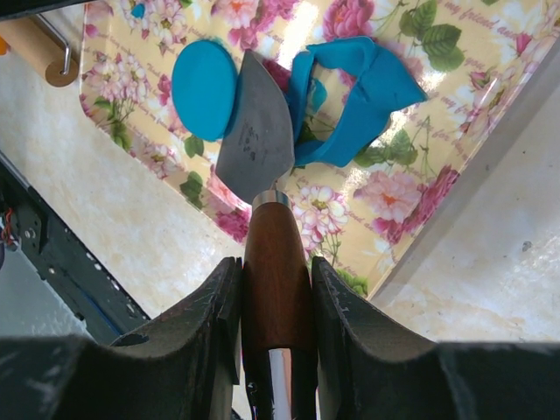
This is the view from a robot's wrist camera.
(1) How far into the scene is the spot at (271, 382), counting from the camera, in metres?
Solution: 0.104 m
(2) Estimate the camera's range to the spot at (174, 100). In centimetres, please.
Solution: 28.0 cm
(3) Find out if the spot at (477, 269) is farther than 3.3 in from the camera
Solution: yes
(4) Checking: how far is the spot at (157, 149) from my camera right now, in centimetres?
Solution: 31.6 cm
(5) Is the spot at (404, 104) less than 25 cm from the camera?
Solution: yes
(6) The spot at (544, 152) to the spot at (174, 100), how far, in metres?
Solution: 0.234 m
